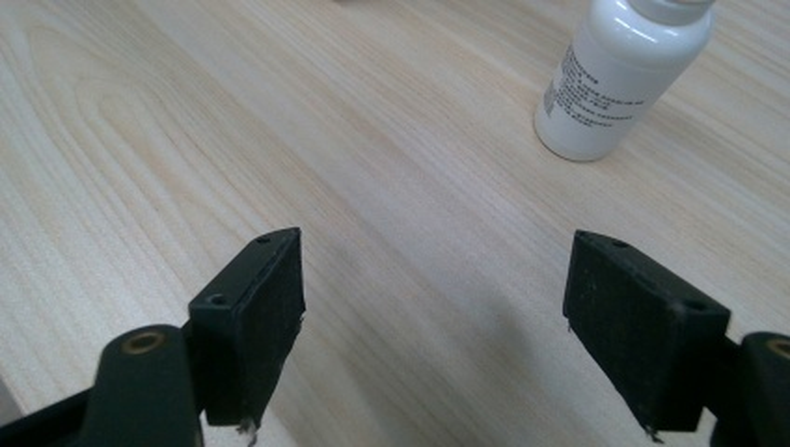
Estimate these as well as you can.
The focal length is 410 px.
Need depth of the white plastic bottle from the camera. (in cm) ~10 cm
